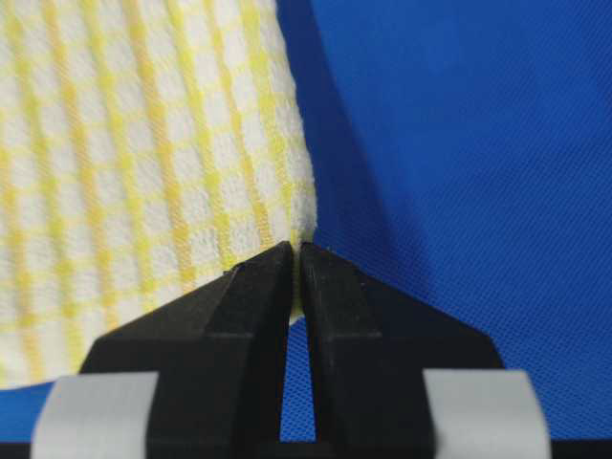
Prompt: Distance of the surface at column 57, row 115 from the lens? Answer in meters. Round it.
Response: 0.19 m

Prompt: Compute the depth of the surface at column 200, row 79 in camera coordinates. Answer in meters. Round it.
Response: 0.19 m

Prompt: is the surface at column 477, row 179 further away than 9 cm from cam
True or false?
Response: True

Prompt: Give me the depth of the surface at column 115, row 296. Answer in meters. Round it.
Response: 0.18 m

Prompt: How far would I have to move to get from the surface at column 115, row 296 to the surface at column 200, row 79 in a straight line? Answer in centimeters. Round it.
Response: 7 cm

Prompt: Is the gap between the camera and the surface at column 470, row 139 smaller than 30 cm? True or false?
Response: True

